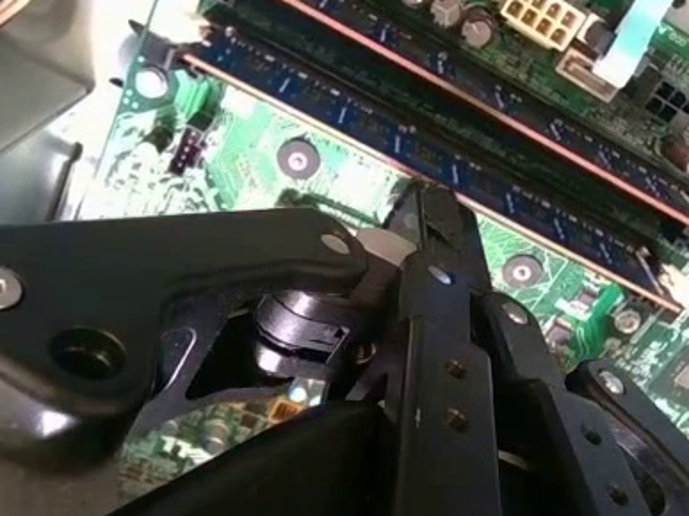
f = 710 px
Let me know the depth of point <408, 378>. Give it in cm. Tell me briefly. Approximately 8.7 centimeters.
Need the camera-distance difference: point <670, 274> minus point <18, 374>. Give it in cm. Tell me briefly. Point <670, 274> sits 12.6 centimeters further back.
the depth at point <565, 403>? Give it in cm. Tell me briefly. Roughly 9.4 centimeters.
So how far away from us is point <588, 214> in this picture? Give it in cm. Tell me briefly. Looks like 19.2 centimeters.
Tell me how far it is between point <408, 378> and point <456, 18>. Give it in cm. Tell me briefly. Roughly 10.9 centimeters.
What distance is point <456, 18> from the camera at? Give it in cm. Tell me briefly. 16.6 centimeters or so.
